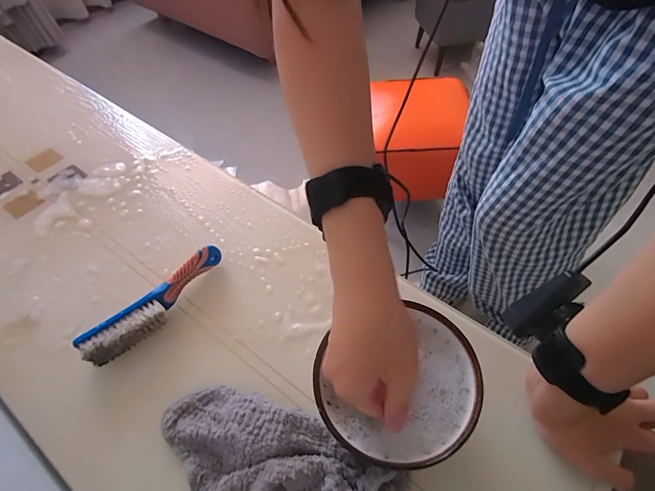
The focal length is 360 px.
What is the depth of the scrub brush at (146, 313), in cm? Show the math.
Edges: (81, 358), (221, 257)
Physical size across the line of sight ≈ 17.8 cm
Size in the image = √((221 − 81)² + (358 − 257)²) = 173 px
Distance = focal length × physical size / size in the image = 360 × 17.8 / 173 = 37.0 cm
